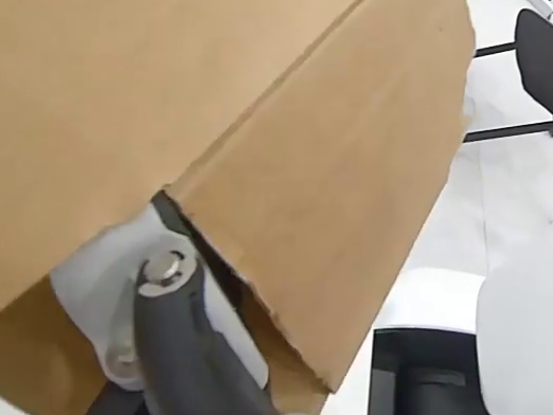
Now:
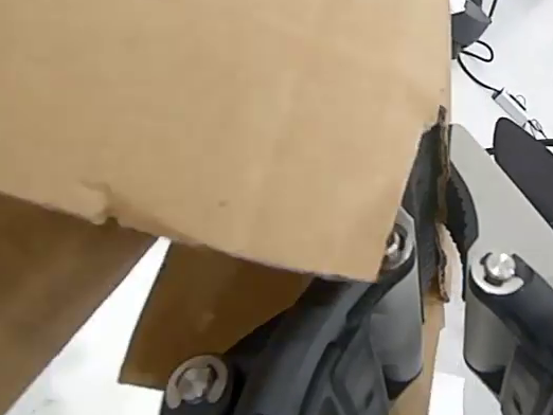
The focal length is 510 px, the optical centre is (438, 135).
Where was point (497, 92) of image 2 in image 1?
out of view
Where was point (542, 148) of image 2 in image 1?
out of view
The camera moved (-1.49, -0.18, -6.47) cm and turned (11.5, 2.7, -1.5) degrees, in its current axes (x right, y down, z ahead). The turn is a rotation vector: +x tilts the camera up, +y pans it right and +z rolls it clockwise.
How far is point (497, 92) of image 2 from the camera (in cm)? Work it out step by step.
Match in image 1: out of view, so can't triangulate
Depth ≈ 314.8 cm
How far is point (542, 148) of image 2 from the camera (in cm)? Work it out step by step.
Match in image 1: out of view, so can't triangulate
Depth ≈ 190.9 cm
